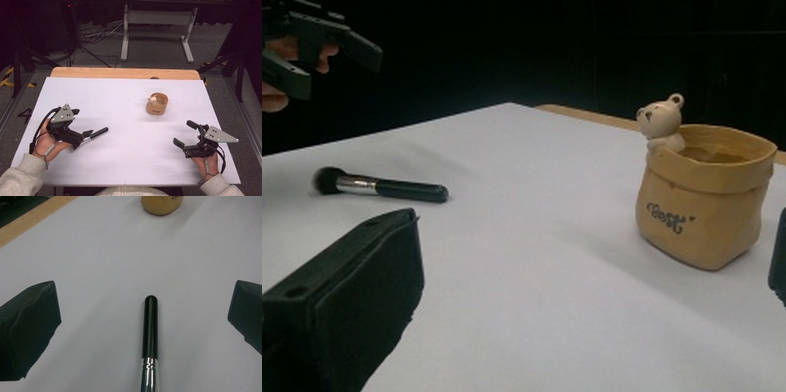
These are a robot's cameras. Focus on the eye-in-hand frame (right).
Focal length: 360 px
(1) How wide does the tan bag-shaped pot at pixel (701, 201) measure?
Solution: The tan bag-shaped pot at pixel (701, 201) measures 7.5 cm across.
